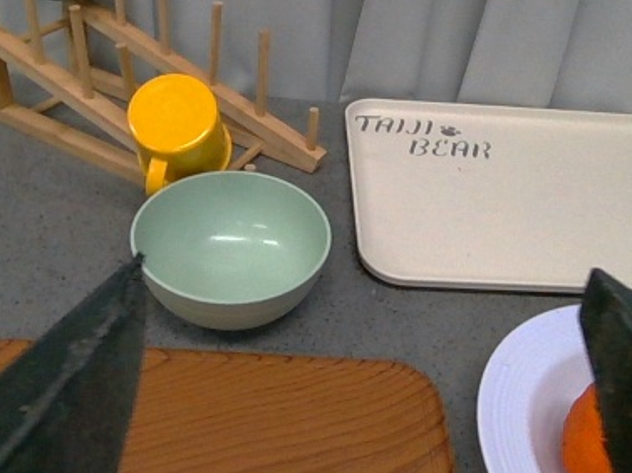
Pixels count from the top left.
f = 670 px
Input: In the wrist camera's image, what's the vertical gap between the wooden board @ (264, 441) and the gripper's pointing direction? [m] Tell me briefly.
Output: 0.26 m down relative to the gripper axis.
Input: In the wrist camera's image, what's the vertical gap between the orange @ (584, 448) and the gripper's pointing direction? [m] Tell me briefly.
Output: 0.24 m down relative to the gripper axis.
Input: In the wrist camera's image, what's the vertical gap between the plate @ (522, 398) and the gripper's pointing direction? [m] Tell me briefly.
Output: 0.25 m down relative to the gripper axis.
Input: What's the lateral misalignment of the plate @ (522, 398) relative to the jaws? [m] Tell me briefly.
Output: 0.13 m to the right.
